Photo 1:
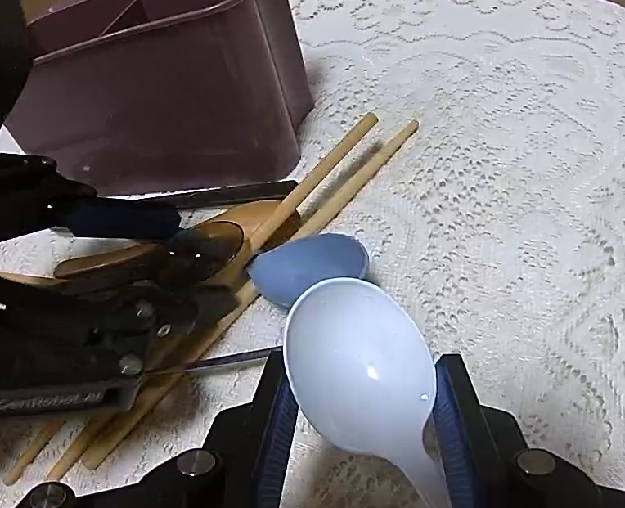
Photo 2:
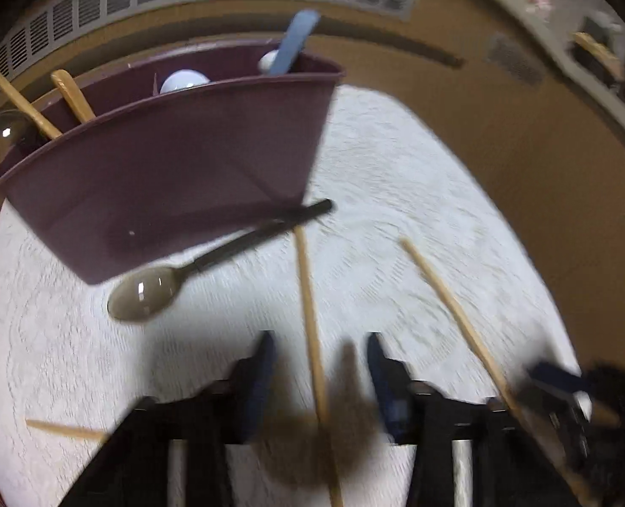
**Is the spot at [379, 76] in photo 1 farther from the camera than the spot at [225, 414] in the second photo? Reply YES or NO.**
YES.

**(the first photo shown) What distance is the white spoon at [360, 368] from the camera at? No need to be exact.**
~4 inches.

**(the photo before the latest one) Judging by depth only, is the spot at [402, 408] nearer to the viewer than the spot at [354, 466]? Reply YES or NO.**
YES.

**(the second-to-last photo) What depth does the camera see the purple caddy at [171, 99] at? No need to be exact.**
~9 inches.

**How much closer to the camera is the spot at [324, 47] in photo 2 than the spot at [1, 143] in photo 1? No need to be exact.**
5 inches.

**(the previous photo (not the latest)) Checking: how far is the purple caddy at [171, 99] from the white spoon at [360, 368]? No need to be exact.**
~7 inches.

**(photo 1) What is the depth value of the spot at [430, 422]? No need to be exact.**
~4 inches.

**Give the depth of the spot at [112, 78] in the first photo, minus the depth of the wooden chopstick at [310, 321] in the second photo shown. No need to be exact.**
3 inches.

